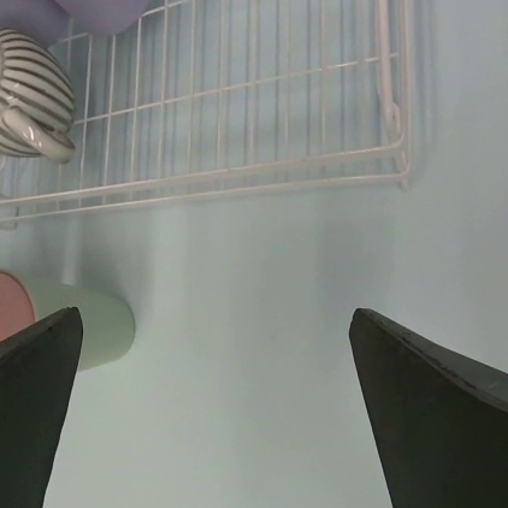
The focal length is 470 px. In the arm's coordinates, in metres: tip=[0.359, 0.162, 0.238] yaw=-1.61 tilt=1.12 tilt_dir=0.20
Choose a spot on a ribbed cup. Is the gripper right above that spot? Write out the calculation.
Ribbed cup: at (9, 77)
Going straight down, the gripper lands at: (349, 336)
Error right in the image ≈ -0.220 m
Error up in the image ≈ 0.195 m
Image right, in the arm's axes = (cos(yaw), sin(yaw)) = (cos(-1.61), sin(-1.61)) = (-0.039, -0.999)
Image up, in the arm's axes = (-sin(yaw), cos(yaw)) = (0.999, -0.039)
Move = error right × image right + error up × image up = -0.220 × (-0.039, -0.999) + 0.195 × (0.999, -0.039) = (0.203, 0.212) m
Target = tip + move = (0.359, 0.162) + (0.203, 0.212) = (0.562, 0.374) m
Length of the move = √(0.203² + 0.212²) = 0.294 m
Lined up (within 0.02 m)? 0.294 ≥ 0.02, so no
